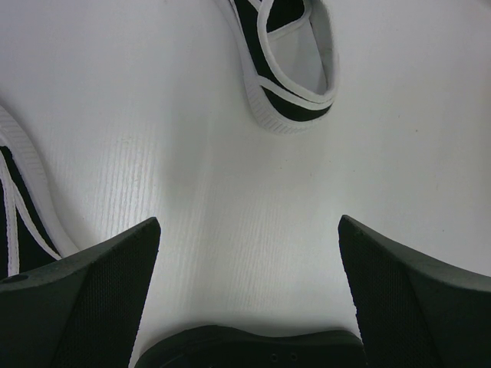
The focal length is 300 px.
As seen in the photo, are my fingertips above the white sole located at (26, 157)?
no
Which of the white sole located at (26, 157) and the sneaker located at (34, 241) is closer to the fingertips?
the sneaker
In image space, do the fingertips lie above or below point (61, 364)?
above
